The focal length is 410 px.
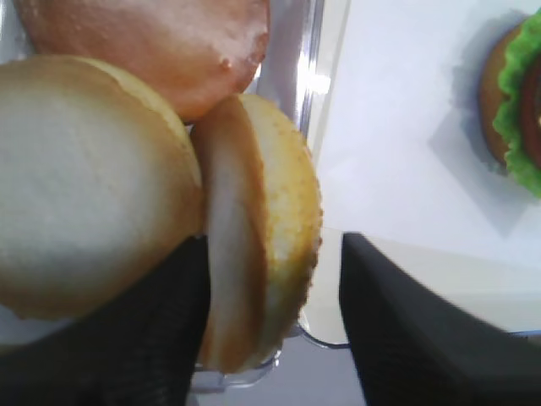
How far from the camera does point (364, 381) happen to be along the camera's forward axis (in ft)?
0.327

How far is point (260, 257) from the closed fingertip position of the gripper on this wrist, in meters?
0.016

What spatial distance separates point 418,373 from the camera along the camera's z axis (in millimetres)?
64

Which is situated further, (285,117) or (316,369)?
(316,369)

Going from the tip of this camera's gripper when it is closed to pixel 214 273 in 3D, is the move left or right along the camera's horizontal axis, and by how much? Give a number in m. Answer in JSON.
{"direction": "left", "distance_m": 0.019}

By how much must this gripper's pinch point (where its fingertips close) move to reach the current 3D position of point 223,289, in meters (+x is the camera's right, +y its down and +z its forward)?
(-0.016, 0.004, 0.005)

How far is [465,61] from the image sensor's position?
0.784ft

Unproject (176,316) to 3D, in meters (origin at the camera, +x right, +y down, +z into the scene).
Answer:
(-0.020, 0.028, 0.087)

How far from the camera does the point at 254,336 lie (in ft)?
0.372

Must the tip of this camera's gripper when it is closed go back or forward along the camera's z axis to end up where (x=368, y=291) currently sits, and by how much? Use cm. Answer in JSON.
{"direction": "back", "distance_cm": 2.8}

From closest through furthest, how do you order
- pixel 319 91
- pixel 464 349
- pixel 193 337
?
pixel 464 349, pixel 193 337, pixel 319 91

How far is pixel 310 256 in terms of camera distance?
11.3cm

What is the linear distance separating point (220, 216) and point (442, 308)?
0.072 meters

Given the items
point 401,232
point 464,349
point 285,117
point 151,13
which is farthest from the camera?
point 401,232

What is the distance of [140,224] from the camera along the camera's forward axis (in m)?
0.142

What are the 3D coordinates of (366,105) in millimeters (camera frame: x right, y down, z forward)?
(50, -42, 220)

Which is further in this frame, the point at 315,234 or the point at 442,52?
the point at 442,52

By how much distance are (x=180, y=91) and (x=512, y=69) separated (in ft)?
0.577

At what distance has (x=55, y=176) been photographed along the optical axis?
135mm

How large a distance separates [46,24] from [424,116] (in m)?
0.187

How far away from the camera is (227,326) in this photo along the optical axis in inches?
4.92

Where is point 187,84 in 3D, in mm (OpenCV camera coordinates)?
(-34, -40, 167)

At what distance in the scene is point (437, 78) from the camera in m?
0.233

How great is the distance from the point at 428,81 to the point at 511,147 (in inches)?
2.23

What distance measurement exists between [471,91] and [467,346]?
213mm

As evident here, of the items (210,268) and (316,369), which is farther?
(316,369)
